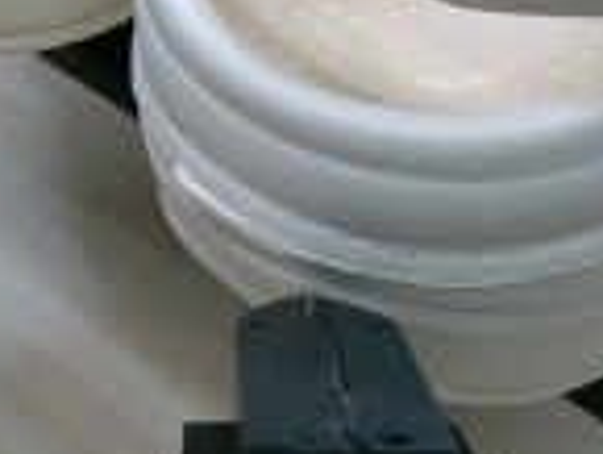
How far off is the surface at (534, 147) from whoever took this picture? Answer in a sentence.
The surface at (534, 147) sits 12.2 centimeters from the camera.
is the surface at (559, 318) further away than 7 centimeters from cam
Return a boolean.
True
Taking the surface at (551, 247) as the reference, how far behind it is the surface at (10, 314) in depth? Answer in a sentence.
Along the depth axis, the surface at (10, 314) lies beyond the surface at (551, 247) by 10.6 centimeters.
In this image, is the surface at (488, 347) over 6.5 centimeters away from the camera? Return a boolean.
True
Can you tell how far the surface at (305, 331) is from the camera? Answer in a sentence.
Looking through the camera, the surface at (305, 331) is about 10.5 centimeters away.
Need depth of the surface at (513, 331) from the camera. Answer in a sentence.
From the viewpoint of this photo, the surface at (513, 331) is 13.8 centimeters away.
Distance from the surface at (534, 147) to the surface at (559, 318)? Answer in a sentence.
The segment joining the surface at (559, 318) and the surface at (534, 147) has a length of 3.1 centimeters.
